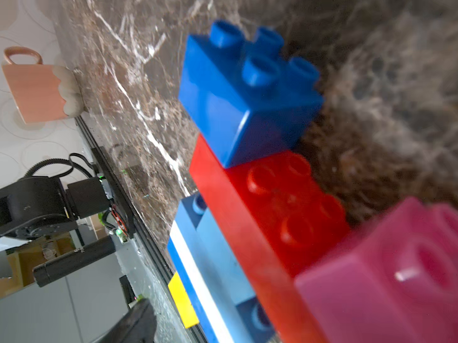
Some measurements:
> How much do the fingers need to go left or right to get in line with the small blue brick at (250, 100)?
right: 0.4 centimetres
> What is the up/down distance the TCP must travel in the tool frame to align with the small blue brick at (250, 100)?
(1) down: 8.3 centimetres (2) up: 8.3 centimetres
2
